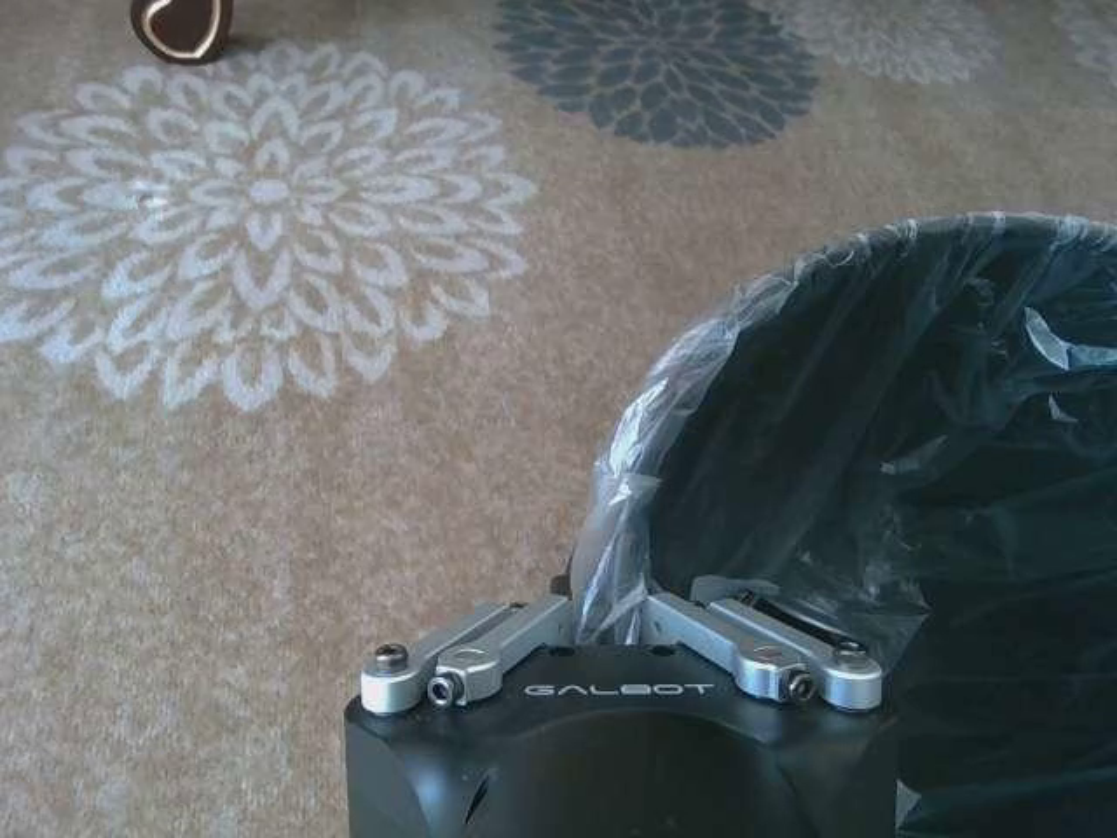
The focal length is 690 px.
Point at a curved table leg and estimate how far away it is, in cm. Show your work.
Location: (180, 30)
Edge pixels: (135, 32), (227, 32)
Size in pixels = 227 - 135 = 92 px
True size ≈ 8.0 cm
Distance from the camera = focal length · true size / size in pixels = 690 · 8.0 / 92 = 60.0 cm
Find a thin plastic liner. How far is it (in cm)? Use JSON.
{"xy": [878, 440], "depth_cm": 23.4}
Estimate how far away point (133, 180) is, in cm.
56.7
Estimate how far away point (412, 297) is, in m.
0.540
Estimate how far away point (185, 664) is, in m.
0.380
